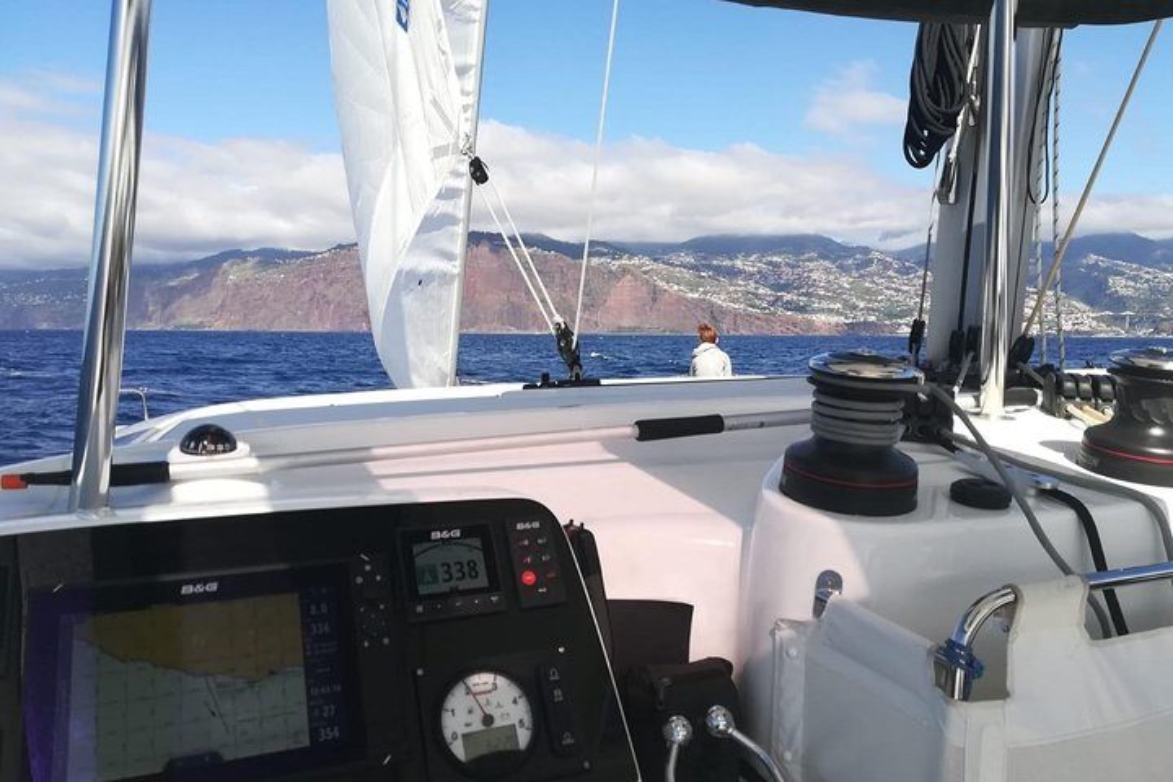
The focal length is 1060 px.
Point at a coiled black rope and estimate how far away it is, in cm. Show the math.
Pixel: (935, 88)
Edges: (919, 166), (950, 25)
Span in pixels = √((950 − 919)² + (166 − 25)²) = 144 px
Actual span ≈ 44.2 cm
Depth = focal length × actual span / span in pixels = 1060 × 44.2 / 144 = 325.4 cm
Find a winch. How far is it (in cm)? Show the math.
Pixel: (854, 437)
Edges: (846, 512), (865, 351)
Span in pixels = √((865 − 846)² + (512 − 351)²) = 162 px
Actual span ≈ 26.6 cm
Depth = focal length × actual span / span in pixels = 1060 × 26.6 / 162 = 174.0 cm
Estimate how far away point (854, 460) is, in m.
1.75
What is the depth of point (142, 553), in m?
1.55
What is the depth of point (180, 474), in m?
1.93
